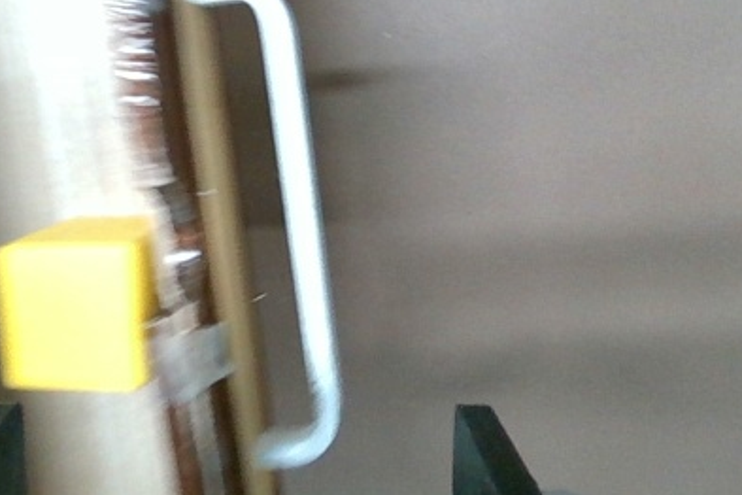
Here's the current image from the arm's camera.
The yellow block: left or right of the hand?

left

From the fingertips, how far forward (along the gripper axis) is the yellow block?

7.5 centimetres

